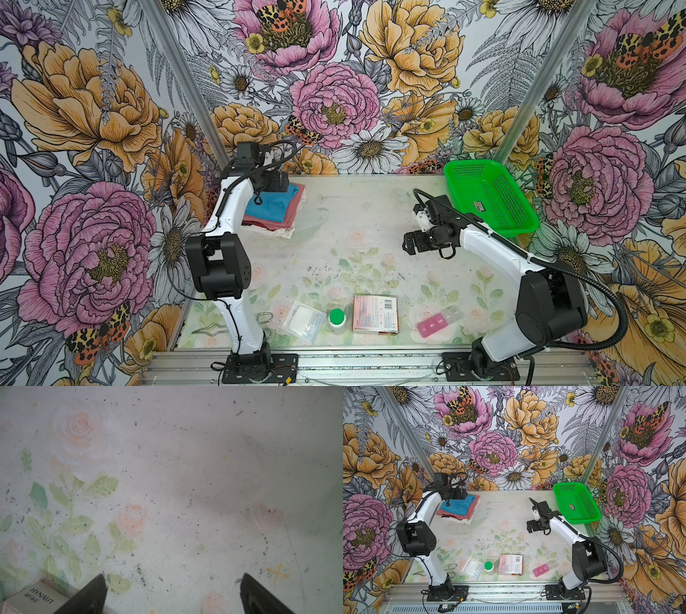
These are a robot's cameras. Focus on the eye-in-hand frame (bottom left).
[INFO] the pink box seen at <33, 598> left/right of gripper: left
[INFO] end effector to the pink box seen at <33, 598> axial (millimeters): 61
